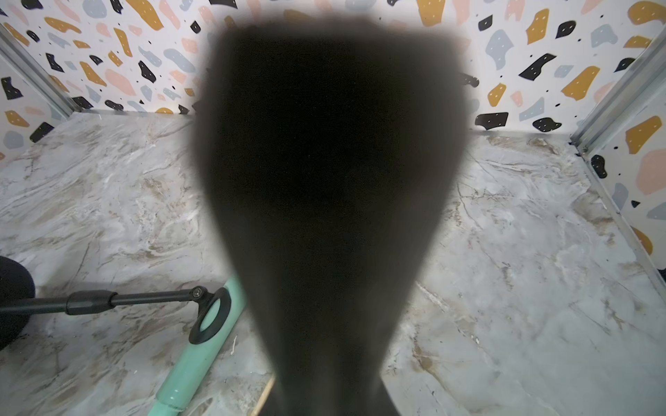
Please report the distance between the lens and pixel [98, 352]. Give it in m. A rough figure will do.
Its depth is about 0.28 meters.
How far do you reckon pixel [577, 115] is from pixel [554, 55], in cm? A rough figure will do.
Roughly 13 centimeters in a straight line.
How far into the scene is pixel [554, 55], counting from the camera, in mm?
It's 369 millimeters away.
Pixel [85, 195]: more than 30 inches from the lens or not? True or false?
false
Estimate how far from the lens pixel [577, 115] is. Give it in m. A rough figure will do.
Estimated at 0.42 meters.
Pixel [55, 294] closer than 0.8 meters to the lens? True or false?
true
